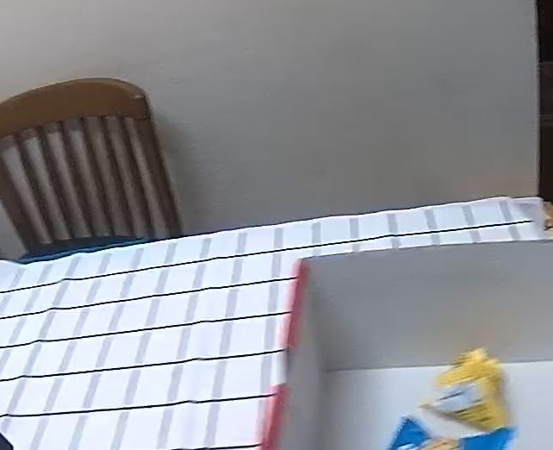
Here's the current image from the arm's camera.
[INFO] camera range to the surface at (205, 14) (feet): 4.0
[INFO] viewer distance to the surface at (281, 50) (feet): 4.1
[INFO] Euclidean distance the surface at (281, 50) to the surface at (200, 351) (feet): 2.8
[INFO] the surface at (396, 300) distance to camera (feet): 1.4
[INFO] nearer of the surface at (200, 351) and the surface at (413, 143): surface at (200, 351)
